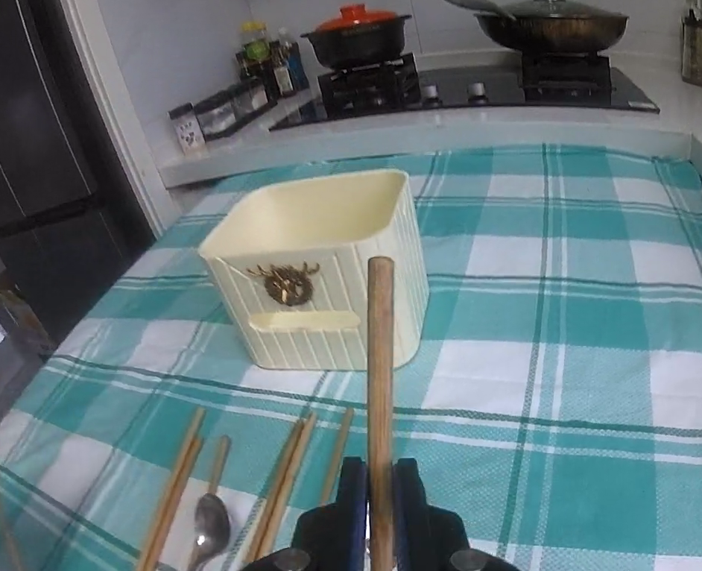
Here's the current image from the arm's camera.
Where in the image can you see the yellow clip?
I'd need a view that shows the yellow clip, and this one doesn't.

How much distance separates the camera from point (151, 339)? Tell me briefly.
Roughly 0.501 metres.

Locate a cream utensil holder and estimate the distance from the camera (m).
(311, 281), 0.331 metres

